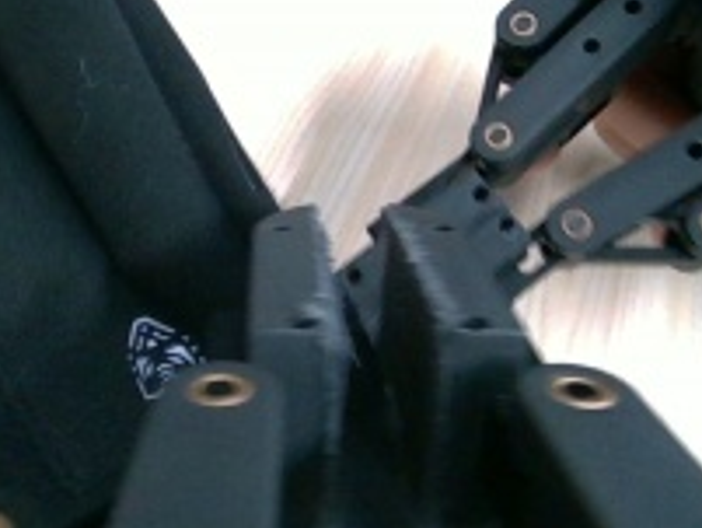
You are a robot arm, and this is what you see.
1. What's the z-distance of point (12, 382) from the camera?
13.6 centimeters.
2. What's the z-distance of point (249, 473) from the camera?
6.1 centimeters.
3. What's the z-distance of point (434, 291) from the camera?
8.7 centimeters.
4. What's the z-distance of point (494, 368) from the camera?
8.1 centimeters.
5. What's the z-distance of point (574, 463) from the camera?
6.4 centimeters.
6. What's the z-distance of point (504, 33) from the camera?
14.8 centimeters.
